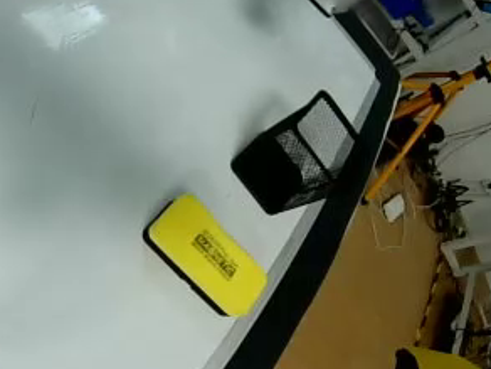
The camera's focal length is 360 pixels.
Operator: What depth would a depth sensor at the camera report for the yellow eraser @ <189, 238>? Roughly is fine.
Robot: I'd estimate 0.28 m.
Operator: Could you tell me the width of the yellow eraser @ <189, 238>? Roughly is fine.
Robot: Around 0.05 m across.
